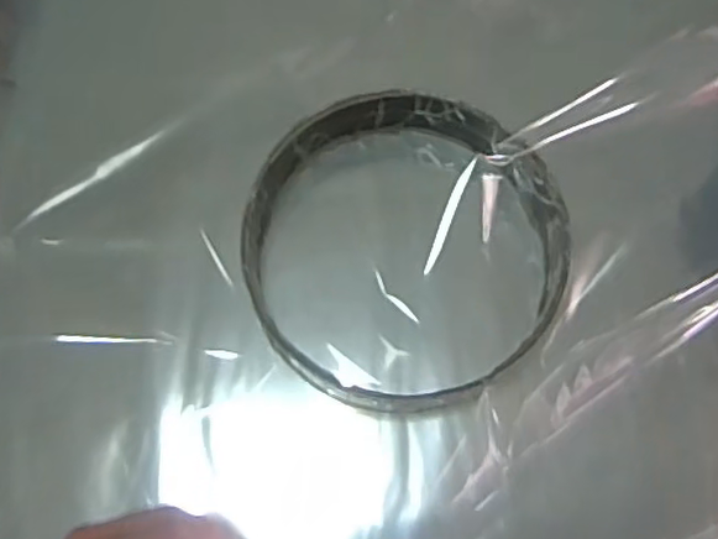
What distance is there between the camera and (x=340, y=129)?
506 mm

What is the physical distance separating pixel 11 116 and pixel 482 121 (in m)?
0.305

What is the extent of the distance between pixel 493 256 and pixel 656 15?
22.6 centimetres

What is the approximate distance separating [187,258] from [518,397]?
218 mm

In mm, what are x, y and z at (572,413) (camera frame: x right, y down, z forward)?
(125, 85, 455)

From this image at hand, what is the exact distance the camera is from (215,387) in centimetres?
46.8

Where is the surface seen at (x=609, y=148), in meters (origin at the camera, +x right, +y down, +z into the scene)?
(0.165, -0.078, 0.517)

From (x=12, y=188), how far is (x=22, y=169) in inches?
0.55

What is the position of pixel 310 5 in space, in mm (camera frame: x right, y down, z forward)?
(-33, -180, 550)

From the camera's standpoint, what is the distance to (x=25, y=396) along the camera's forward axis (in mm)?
465

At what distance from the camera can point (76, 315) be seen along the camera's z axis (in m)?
0.477

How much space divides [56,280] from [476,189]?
259 millimetres

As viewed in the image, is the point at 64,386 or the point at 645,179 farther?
the point at 645,179

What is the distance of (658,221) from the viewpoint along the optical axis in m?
0.512

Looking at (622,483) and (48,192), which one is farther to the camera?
(48,192)

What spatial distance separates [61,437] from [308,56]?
292 millimetres

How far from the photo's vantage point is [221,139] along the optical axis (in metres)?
0.524

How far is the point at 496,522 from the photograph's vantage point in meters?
0.448

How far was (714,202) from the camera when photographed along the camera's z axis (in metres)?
0.514

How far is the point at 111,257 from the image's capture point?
19.24 inches
